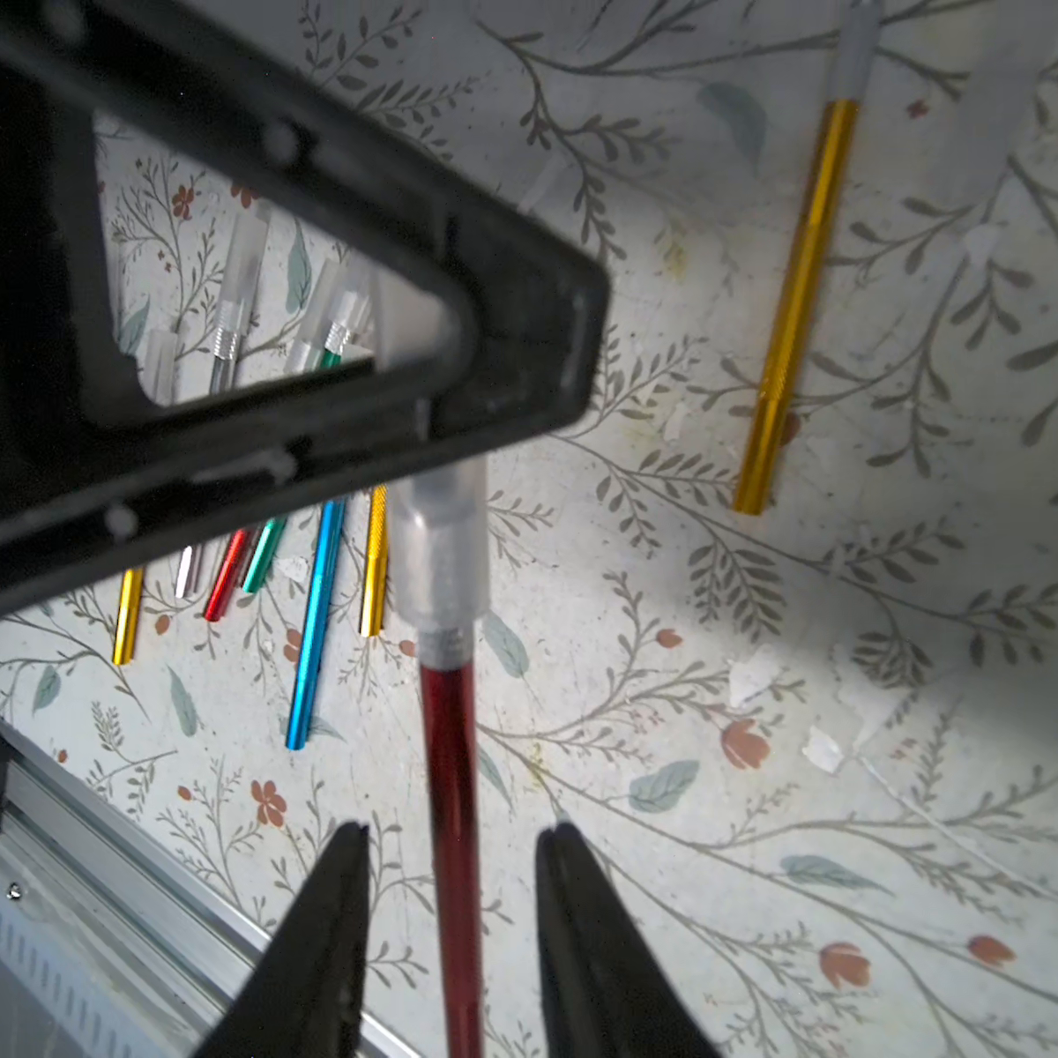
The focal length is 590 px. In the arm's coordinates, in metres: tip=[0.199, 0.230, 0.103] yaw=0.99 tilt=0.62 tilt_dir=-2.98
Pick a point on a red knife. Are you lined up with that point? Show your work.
Red knife: at (454, 778)
Going straight down, the gripper lands at: (466, 857)
Offset right in the image ≈ 0.003 m
Offset up in the image ≈ 0.017 m
Image right, in the arm's axes = (cos(yaw), sin(yaw)) = (cos(0.99), sin(0.99)) = (0.549, 0.836)
Image up, in the arm's axes = (-sin(yaw), cos(yaw)) = (-0.836, 0.549)
Move = offset right * image right + offset up * image up = 0.003 * (0.549, 0.836) + 0.017 * (-0.836, 0.549) = (-0.013, 0.012) m
Target = tip + move = (0.199, 0.230) + (-0.013, 0.012) = (0.186, 0.242) m
Length of the move = sqrt((-0.013)^2 + 0.012^2) = 0.018 m
Lined up (within 0.02 m)? 0.018 < 0.02, so yes
